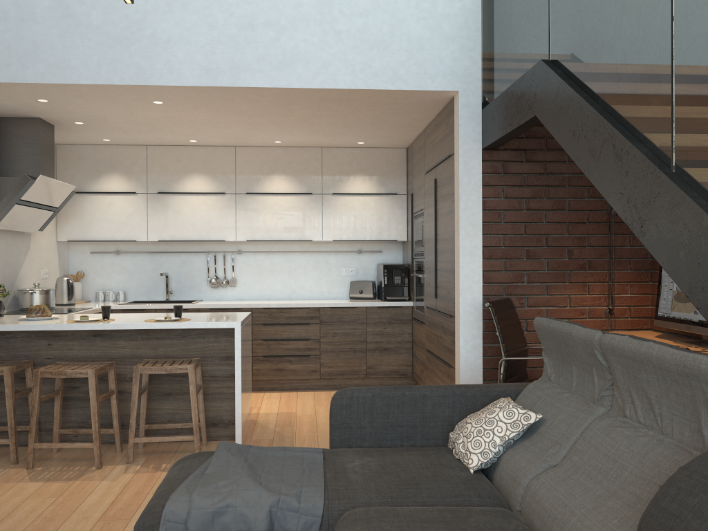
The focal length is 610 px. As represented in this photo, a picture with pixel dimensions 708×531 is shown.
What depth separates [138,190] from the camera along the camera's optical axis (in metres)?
6.02

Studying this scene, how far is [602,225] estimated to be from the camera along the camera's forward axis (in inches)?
167

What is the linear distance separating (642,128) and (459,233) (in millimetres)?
1947

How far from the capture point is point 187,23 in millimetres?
4012

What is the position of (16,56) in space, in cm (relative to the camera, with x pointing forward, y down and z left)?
(393, -134, 216)

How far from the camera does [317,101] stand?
444cm

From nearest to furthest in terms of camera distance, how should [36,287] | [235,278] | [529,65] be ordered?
[529,65] < [36,287] < [235,278]

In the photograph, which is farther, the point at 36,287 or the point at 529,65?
the point at 36,287

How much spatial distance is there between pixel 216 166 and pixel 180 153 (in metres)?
0.37

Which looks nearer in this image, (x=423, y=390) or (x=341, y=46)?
(x=423, y=390)

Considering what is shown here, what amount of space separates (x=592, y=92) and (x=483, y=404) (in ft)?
4.86

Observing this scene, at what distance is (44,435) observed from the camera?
4.17m

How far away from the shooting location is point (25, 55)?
3929mm

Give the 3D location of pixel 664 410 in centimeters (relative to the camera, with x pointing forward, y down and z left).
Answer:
(188, 44, -95)

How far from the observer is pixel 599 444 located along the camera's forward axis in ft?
6.79

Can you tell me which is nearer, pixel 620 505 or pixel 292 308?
pixel 620 505

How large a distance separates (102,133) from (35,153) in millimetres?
746

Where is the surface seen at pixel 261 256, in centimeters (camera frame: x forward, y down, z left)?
(644, -10, 98)

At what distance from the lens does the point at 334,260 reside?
21.3ft

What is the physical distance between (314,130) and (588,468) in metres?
4.00

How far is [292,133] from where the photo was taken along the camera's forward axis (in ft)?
18.0

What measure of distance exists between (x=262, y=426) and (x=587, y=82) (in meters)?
3.27

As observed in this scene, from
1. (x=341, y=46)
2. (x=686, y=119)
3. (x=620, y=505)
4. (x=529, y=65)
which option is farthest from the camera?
(x=341, y=46)
